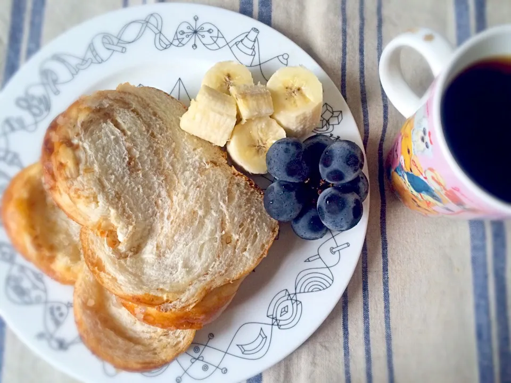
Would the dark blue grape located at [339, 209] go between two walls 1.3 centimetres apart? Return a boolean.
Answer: false
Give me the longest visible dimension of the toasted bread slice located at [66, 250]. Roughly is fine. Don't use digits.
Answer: fourteen centimetres
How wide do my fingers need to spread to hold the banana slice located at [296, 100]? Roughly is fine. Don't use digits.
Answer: three centimetres
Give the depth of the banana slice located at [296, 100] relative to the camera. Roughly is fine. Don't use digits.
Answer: thirty-three centimetres
